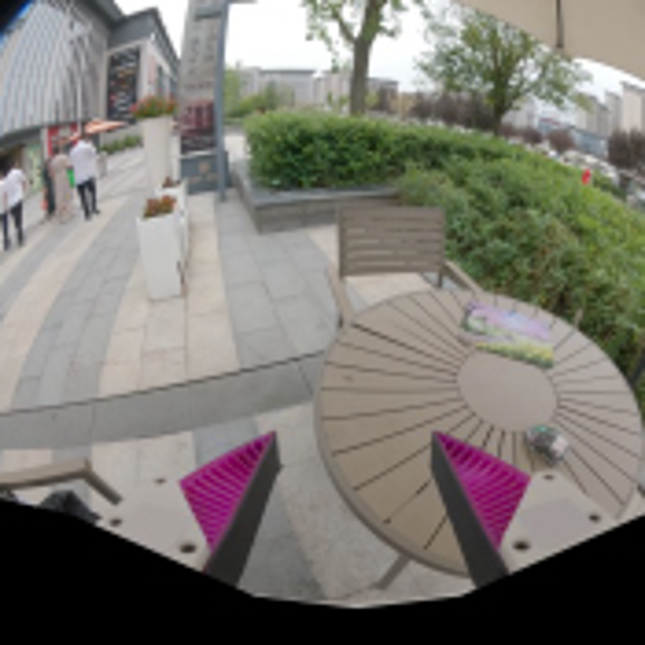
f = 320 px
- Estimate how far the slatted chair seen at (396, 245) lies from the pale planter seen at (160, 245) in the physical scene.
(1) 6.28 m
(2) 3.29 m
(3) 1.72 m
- (3)
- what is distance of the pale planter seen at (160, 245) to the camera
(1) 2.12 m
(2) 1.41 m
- (1)
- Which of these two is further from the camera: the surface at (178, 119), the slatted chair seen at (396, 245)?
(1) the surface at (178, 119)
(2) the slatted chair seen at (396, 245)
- (1)
